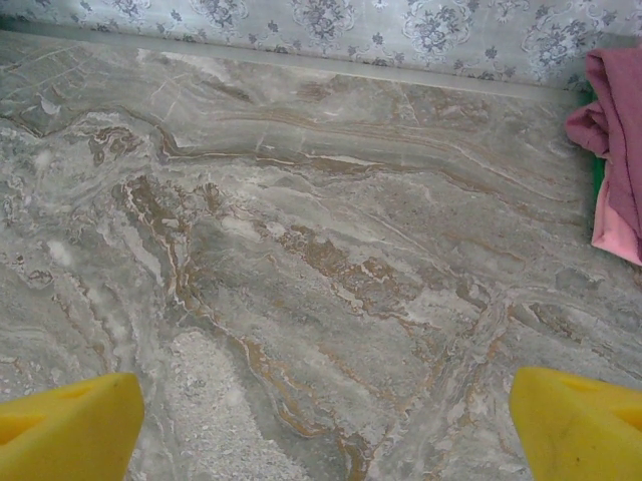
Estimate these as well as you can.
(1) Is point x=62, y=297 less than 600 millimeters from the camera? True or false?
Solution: True.
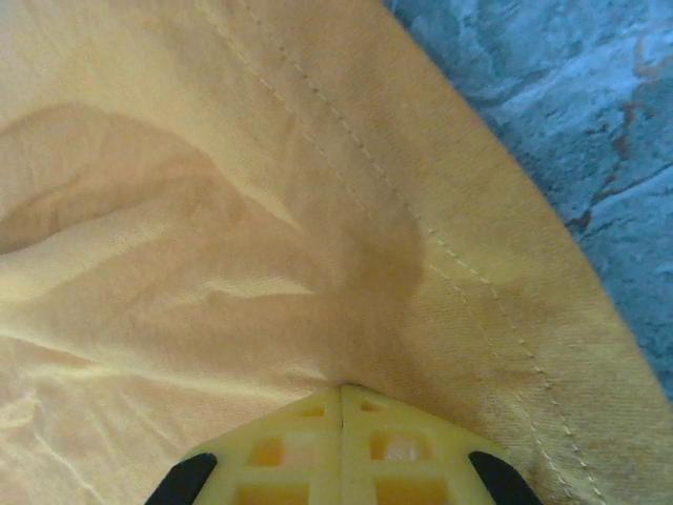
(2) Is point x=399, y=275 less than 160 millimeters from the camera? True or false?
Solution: True.
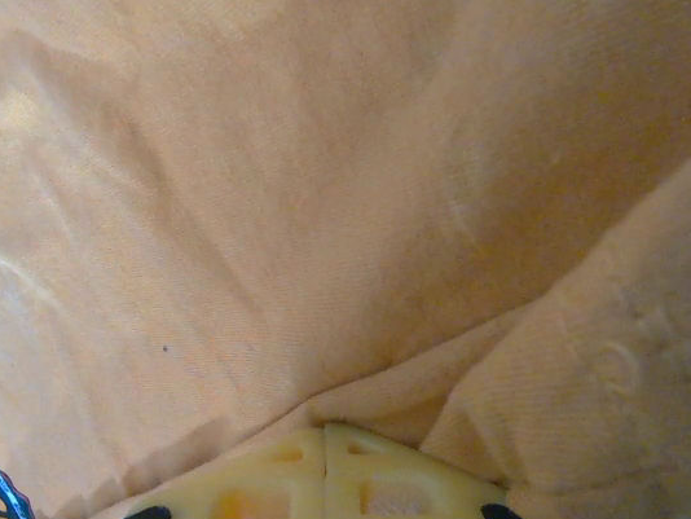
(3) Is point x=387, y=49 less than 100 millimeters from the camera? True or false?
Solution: True.
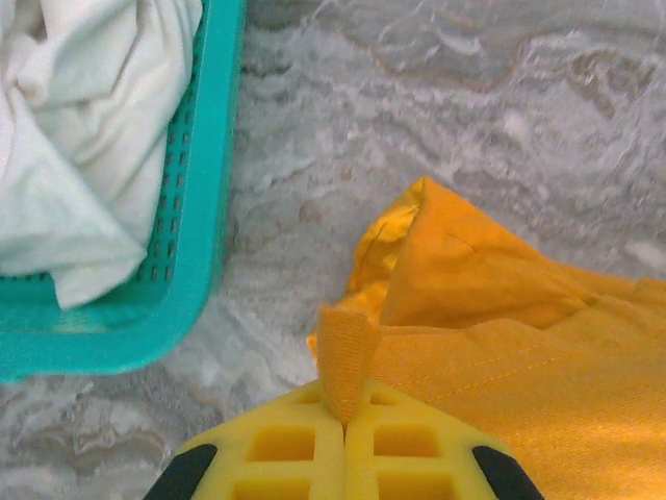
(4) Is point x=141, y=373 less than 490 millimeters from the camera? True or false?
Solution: True.
